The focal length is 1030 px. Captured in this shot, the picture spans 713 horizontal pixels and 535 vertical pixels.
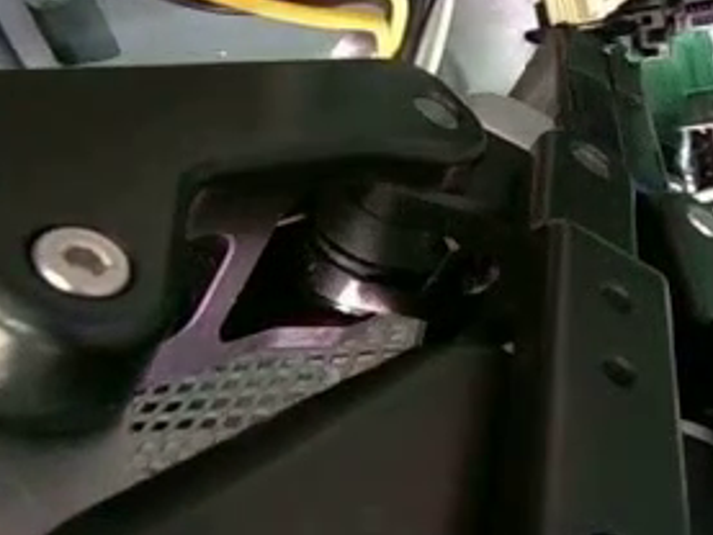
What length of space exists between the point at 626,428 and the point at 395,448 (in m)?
0.019

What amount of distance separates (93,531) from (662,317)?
57 mm

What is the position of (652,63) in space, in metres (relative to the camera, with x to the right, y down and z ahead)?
(0.047, -0.032, 0.158)

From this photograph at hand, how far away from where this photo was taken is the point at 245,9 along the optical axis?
0.119 m

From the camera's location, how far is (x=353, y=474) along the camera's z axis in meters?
0.074

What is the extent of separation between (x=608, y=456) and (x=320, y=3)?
7.1 centimetres

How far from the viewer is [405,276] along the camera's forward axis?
0.113 metres

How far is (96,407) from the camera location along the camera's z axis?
7.6cm

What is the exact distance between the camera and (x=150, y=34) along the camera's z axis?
0.652 feet

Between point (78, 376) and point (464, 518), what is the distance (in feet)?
0.095

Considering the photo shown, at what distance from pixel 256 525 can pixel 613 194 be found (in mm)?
69

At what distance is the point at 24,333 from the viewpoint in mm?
71

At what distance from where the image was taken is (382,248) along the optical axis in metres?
0.112

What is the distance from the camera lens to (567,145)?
12.2 centimetres

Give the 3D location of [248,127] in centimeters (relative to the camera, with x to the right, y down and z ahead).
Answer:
(-1.0, -1.3, 9.7)

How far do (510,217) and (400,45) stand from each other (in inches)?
1.85

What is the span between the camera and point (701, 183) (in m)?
0.158

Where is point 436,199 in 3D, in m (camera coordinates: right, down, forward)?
(0.009, -0.007, 0.112)
